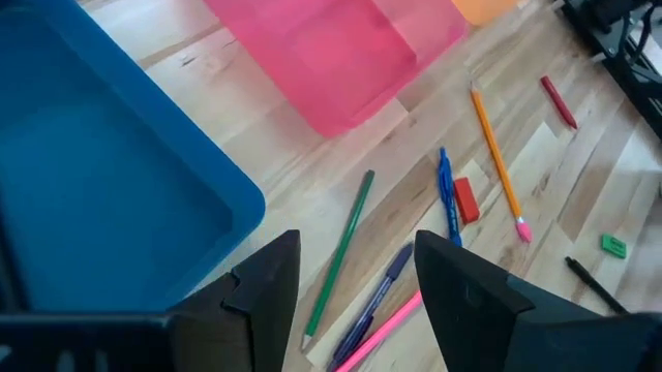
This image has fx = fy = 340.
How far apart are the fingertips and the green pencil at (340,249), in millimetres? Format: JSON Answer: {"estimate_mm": 199}
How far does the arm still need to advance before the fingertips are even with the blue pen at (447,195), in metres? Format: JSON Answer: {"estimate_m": 0.241}
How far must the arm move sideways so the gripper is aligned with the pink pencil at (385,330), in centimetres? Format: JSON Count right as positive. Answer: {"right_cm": 3.6}
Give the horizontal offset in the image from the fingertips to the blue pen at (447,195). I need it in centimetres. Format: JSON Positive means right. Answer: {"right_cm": 11.2}
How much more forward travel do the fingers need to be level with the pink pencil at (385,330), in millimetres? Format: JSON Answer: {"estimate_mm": 144}
